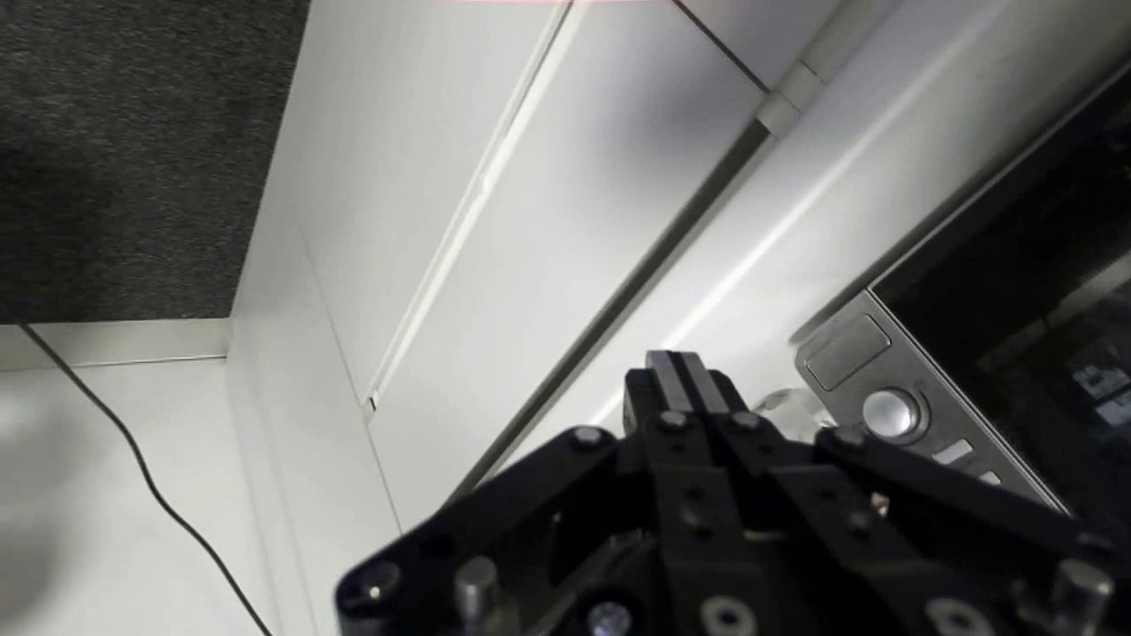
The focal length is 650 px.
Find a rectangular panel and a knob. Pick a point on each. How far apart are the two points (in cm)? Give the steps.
Rectangular panel: at (849, 352), depth ≈ 45.3 cm
Knob: at (890, 414), depth ≈ 43.1 cm
Difference across the image ≈ 4.4 cm
Depth difference = 45.3 - 43.1 = 2.2 cm
Total distance = √(difference across the image² + depth difference²) = √(4.4² + 2.2²) = 4.9 cm
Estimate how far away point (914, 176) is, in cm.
36.7
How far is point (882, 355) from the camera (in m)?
0.434
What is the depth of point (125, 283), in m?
1.529
